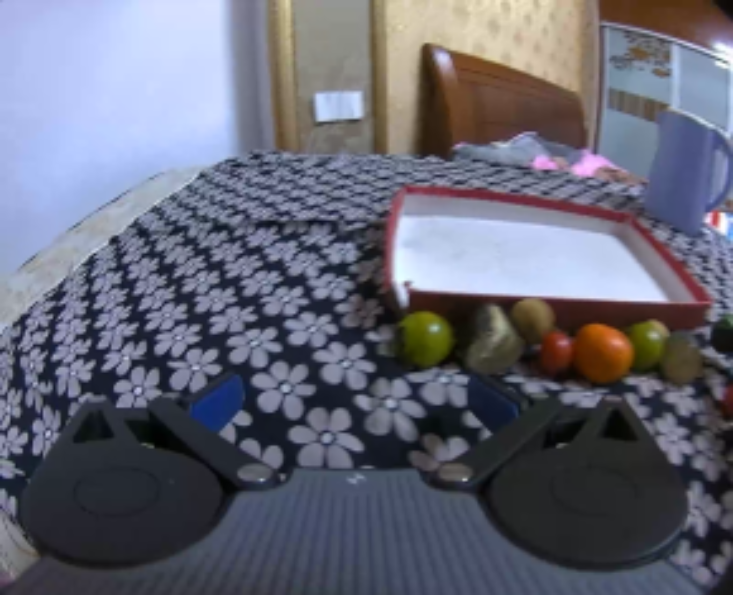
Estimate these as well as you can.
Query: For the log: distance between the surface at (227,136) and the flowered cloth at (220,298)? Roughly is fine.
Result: 797 mm.
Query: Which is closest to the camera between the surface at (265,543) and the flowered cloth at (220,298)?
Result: The surface at (265,543).
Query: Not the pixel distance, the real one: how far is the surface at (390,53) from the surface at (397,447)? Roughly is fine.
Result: 1243 mm.
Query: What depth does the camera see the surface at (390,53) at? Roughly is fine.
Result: 986 mm.
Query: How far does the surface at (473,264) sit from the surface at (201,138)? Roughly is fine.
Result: 841 mm.
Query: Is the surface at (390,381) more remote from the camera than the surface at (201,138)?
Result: No.
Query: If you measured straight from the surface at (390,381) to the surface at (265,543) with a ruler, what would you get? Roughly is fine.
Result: 144 mm.
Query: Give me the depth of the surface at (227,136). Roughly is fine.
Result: 863 mm.
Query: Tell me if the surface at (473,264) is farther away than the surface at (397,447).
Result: Yes.
